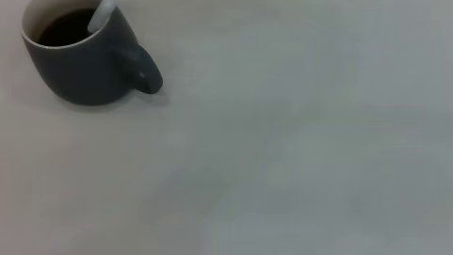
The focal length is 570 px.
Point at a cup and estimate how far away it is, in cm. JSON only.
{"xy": [92, 71], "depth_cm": 57.2}
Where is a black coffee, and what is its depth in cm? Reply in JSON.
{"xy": [68, 30], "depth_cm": 59.1}
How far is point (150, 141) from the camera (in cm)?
61.1
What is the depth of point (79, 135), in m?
0.61
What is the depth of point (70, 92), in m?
0.60
